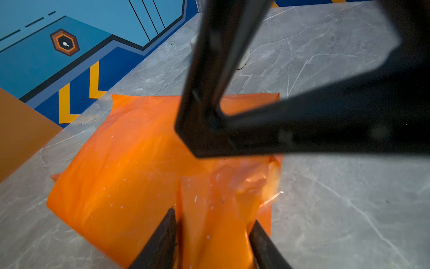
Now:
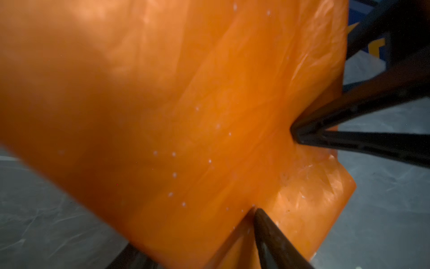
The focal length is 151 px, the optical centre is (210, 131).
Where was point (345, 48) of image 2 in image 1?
moved
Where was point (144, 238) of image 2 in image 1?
moved
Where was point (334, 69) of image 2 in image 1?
moved
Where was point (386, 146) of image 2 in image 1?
moved
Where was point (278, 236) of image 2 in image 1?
on the gripper
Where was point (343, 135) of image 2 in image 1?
moved
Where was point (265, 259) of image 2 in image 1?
on the gripper
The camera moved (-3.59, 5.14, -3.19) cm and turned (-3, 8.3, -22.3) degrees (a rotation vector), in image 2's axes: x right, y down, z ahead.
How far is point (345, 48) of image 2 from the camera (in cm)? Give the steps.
Same point in image 1: it moved, so can't triangulate
Depth ~ 9.2 cm
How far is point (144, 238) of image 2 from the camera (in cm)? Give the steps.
Same point in image 1: it moved, so can't triangulate
Depth ~ 6.5 cm
